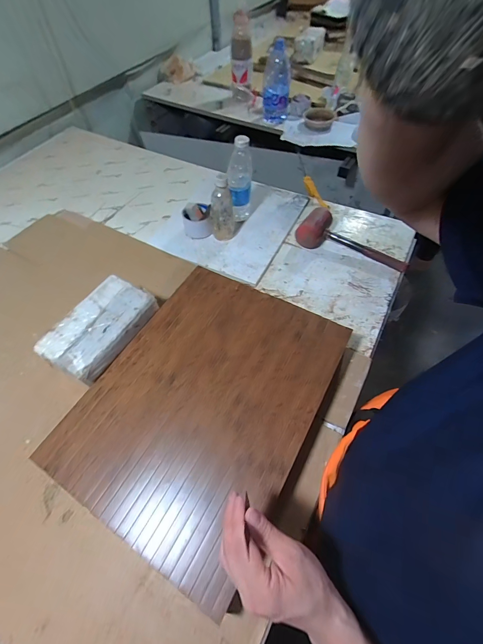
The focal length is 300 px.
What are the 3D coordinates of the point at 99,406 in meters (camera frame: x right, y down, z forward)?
(-0.240, 0.143, 0.499)

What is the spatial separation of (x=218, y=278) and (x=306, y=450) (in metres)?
0.383

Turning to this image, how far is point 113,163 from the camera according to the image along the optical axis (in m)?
1.029

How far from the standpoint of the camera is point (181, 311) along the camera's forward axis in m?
0.598

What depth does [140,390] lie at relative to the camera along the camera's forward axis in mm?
509

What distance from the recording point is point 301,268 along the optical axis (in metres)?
0.740

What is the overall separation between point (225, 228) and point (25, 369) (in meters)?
0.547

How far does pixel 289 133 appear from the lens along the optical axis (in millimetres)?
1138

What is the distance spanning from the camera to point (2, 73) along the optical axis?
3.013 ft

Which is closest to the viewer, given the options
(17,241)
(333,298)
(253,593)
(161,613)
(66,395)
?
(253,593)

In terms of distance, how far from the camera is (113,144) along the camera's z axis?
1.102 metres

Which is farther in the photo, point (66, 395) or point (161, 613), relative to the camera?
point (66, 395)

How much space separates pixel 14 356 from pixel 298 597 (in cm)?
67.1

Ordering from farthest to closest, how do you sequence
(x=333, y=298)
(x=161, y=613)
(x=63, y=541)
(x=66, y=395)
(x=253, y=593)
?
(x=333, y=298) > (x=66, y=395) > (x=63, y=541) > (x=161, y=613) > (x=253, y=593)

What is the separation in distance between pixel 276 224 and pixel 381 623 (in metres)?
0.781

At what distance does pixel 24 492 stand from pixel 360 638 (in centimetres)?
51.8

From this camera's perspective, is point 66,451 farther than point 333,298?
No

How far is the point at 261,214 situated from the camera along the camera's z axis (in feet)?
2.750

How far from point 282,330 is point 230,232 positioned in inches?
13.48

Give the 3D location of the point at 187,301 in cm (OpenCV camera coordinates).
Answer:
(-11.2, -4.3, 61.2)

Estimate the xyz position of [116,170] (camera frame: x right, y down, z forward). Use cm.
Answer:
(-42.6, -51.6, 100.5)

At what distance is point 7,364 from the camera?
0.621 m
